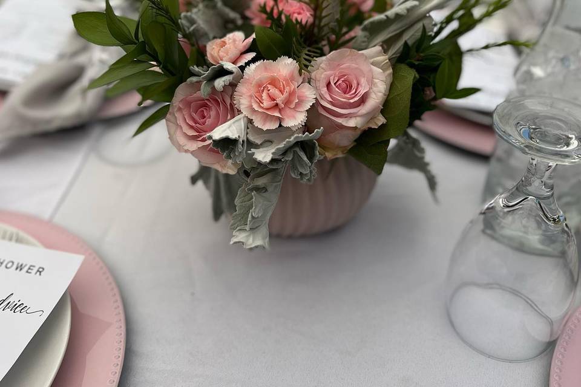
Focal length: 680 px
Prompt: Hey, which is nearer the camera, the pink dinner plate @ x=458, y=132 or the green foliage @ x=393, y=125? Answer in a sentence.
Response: Of the pink dinner plate @ x=458, y=132 and the green foliage @ x=393, y=125, nearest the camera position is the green foliage.

